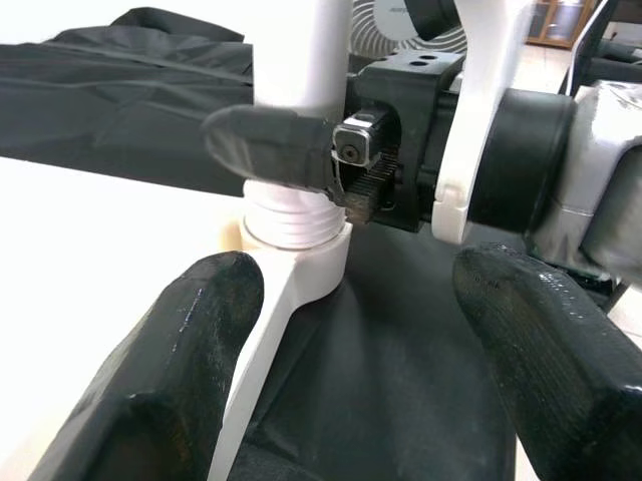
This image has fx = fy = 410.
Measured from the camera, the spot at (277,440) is 181 millimeters away.
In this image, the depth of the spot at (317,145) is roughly 129 millimeters.
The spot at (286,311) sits 213 millimeters from the camera.
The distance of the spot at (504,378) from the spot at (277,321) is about 136 millimeters.
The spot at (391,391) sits 204 millimeters from the camera.
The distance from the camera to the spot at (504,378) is 77 millimeters.
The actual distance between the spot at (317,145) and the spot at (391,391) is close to 134 millimeters.
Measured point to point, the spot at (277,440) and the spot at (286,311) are 61 millimeters apart.
